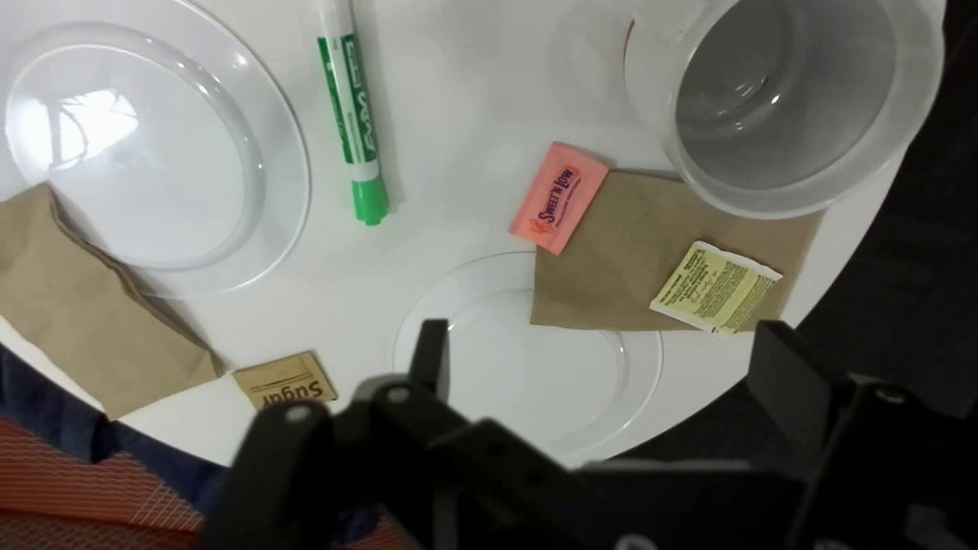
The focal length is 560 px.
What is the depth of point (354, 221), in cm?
33.7
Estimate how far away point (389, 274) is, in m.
0.357
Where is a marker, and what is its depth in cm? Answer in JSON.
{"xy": [351, 98], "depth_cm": 28.6}
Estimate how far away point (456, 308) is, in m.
0.371
